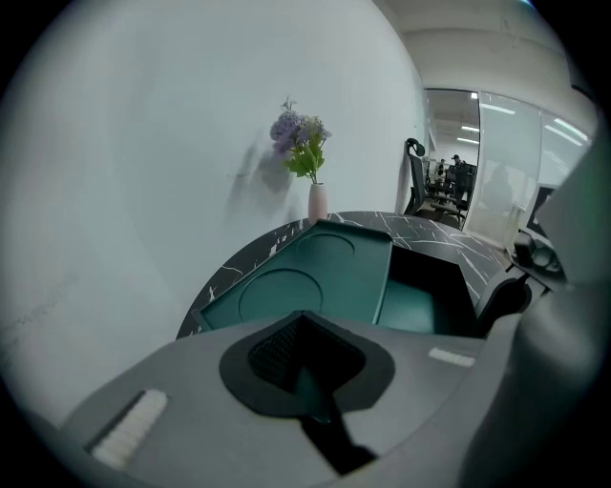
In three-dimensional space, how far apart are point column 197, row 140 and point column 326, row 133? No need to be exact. 28 cm
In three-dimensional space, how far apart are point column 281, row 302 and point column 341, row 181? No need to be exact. 55 cm
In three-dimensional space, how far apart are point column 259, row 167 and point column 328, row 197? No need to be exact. 29 cm
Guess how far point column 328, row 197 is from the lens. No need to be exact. 53 cm
